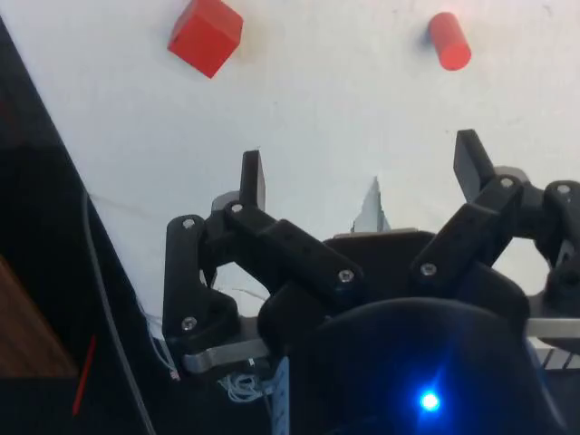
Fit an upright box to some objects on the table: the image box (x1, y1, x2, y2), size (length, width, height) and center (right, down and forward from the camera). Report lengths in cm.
- red cylinder: [429, 12, 471, 71]; [3.0, 2.7, 6.0]; [15.1, -17.0, 53.0] cm

